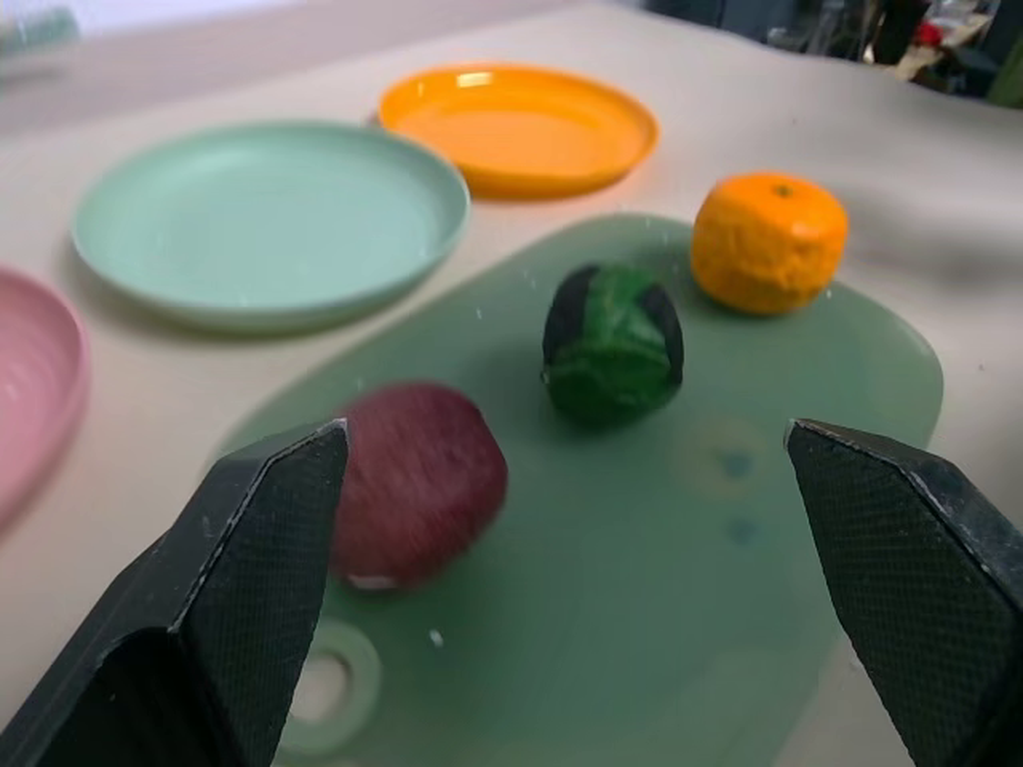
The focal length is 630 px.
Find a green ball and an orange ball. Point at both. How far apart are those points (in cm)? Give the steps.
Green ball: at (613, 334), depth ≈ 21.1 cm
Orange ball: at (772, 230), depth ≈ 27.3 cm
Offset across the image ≈ 9.5 cm
Depth offset = 27.3 − 21.1 = 6.2 cm
Distance = √(offset across the image² + depth offset²) = √(9.5² + 6.2²) = 11.3 cm
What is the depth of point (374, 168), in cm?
38.4
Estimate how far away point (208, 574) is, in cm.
6.0
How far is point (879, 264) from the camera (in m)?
0.357
